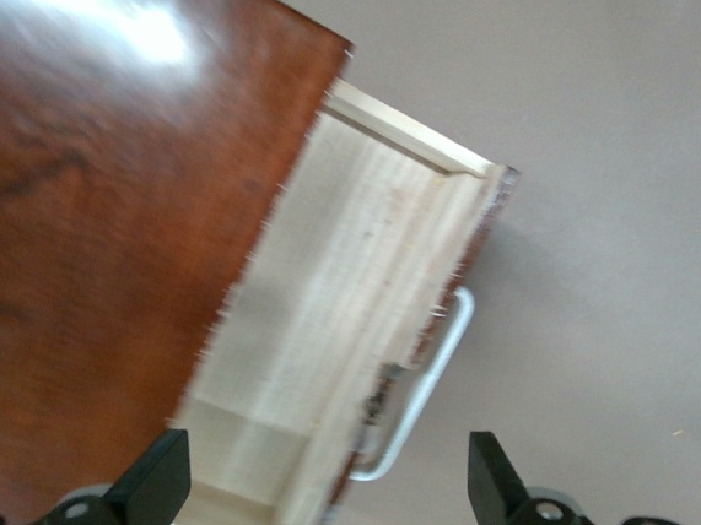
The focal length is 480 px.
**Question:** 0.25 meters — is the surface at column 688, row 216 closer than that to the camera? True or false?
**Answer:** False.

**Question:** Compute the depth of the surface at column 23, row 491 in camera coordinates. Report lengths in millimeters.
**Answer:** 269 millimeters, roughly.

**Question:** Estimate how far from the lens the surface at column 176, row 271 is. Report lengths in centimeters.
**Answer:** I'd estimate 25.6 centimeters.

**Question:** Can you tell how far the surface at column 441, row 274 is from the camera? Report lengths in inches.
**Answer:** 11.8 inches, roughly.

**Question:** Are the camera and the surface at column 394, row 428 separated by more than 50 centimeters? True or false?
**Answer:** False.

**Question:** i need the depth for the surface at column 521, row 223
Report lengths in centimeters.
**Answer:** 48.2 centimeters from the camera.

